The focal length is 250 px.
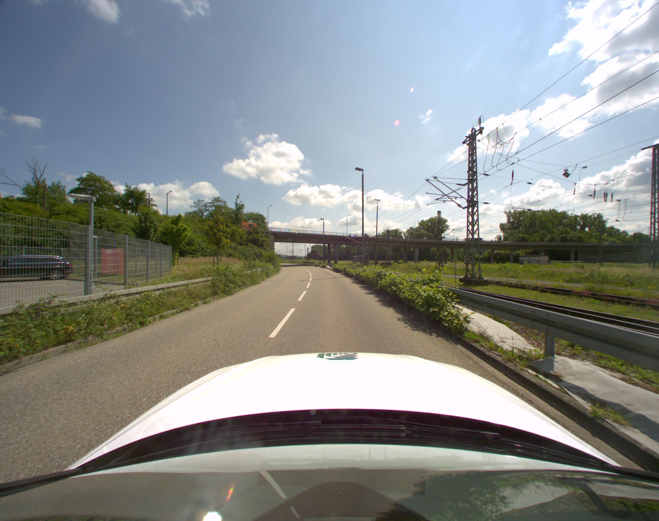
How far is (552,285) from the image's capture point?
17290mm

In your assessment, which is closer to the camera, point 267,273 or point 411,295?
point 411,295

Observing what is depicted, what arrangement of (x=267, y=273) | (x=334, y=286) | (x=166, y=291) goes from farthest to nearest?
(x=267, y=273) → (x=334, y=286) → (x=166, y=291)

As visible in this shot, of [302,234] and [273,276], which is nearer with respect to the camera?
[273,276]

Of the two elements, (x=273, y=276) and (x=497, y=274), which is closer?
(x=273, y=276)

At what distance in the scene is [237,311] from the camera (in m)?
7.57

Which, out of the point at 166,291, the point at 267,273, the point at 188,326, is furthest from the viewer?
the point at 267,273

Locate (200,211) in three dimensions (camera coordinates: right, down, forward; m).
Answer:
(-33.88, -11.88, 62.35)

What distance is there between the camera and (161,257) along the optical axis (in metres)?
13.5

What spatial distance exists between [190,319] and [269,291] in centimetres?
562

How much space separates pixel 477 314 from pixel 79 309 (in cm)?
849

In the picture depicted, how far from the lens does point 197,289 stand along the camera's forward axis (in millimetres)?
9035

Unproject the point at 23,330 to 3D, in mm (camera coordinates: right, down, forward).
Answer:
(-4930, 1119, 3912)

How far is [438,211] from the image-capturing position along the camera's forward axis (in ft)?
124

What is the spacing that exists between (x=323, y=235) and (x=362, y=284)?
51.1 m

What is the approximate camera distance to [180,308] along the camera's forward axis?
25.4 ft

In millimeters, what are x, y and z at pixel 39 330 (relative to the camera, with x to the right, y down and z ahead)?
(-4957, 1178, 4151)

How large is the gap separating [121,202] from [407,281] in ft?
195

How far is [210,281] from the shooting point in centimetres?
1028

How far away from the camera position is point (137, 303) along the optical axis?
20.5ft

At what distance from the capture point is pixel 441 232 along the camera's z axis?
1468 inches

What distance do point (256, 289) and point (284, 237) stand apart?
1961 inches

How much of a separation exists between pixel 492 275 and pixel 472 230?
12.3 metres
